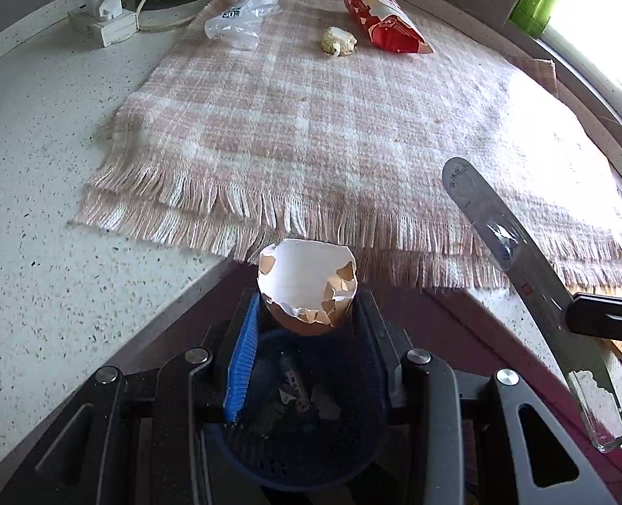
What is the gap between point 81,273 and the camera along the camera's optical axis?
0.151 m

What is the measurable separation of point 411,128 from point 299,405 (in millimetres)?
498

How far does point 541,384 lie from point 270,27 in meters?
0.474

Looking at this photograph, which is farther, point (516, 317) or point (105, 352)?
point (516, 317)

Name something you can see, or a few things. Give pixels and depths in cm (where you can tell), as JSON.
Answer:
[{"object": "broken eggshell", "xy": [307, 287], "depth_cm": 12.0}, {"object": "red snack bag", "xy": [383, 22], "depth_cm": 27.5}, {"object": "clear plastic bag", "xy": [240, 14]}, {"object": "plaid cloth", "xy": [329, 121], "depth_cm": 23.0}, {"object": "blue basket", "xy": [304, 448], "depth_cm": 46.7}]

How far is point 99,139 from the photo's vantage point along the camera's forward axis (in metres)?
0.194

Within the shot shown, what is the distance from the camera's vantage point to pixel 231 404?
0.070m

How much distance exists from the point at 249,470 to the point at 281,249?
1.202 ft

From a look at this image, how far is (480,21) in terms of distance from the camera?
0.435 meters

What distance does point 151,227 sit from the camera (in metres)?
0.172

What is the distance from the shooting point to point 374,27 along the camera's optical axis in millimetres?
277

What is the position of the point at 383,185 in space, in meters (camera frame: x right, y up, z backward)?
(0.052, 0.048, -0.212)

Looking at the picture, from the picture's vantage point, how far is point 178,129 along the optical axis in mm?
192

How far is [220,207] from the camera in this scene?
18.5 centimetres

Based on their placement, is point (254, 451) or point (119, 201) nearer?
point (119, 201)

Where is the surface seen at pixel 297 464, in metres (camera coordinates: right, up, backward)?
(-0.019, -0.345, -0.409)

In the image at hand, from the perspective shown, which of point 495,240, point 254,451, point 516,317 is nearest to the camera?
point 495,240

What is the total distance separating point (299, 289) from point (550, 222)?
25.2cm
